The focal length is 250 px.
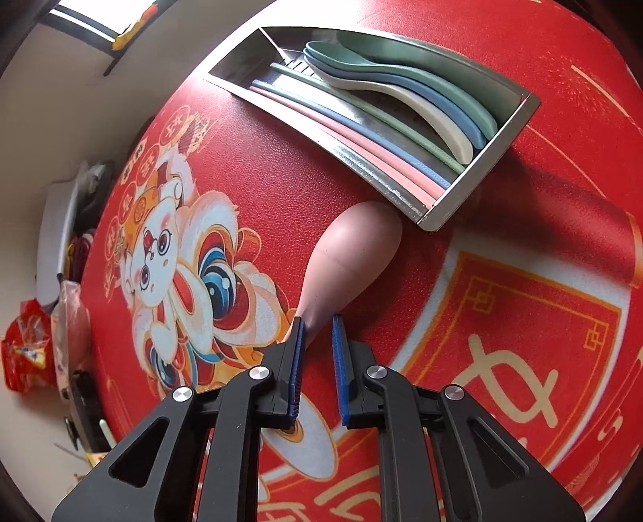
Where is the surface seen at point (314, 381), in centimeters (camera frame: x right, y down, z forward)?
(-0.2, 6.4, 12.8)

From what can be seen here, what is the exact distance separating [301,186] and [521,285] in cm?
13.9

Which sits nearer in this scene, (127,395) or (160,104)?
(127,395)

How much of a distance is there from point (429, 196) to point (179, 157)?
0.885 feet

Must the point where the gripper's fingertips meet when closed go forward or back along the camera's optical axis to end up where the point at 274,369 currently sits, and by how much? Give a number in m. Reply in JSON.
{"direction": "back", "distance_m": 0.045}

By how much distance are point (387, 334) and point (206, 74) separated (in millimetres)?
295

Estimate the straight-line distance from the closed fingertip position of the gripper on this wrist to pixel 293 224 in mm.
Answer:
68

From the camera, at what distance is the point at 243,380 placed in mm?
73

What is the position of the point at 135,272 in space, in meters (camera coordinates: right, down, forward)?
(-0.220, 0.007, 0.244)

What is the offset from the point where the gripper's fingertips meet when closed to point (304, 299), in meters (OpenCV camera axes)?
(-0.007, -0.020, -0.008)

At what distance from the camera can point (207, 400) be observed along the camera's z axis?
2.72 inches

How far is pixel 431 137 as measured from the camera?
12.0cm

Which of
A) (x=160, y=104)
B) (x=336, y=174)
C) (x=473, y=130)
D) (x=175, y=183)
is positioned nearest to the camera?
(x=473, y=130)

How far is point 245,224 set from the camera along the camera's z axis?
0.555 feet

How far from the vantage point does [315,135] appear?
10.5cm

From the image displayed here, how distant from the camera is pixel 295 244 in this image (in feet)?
0.485

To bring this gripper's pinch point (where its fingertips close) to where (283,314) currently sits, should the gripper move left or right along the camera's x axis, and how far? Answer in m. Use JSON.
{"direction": "left", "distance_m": 0.021}

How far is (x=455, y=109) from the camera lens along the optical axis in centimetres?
9.6

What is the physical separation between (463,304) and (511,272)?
0.030m

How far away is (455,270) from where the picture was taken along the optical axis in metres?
0.107

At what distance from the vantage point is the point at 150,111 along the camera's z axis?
753mm

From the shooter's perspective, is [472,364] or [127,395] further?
[127,395]

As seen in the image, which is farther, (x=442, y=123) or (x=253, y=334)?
(x=253, y=334)

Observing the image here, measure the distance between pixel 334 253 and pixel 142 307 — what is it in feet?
0.769

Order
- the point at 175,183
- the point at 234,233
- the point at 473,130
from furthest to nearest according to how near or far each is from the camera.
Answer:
the point at 175,183 > the point at 234,233 > the point at 473,130

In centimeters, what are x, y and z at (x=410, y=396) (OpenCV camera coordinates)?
(2.8, 4.0, 6.5)

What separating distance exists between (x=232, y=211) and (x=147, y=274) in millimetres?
141
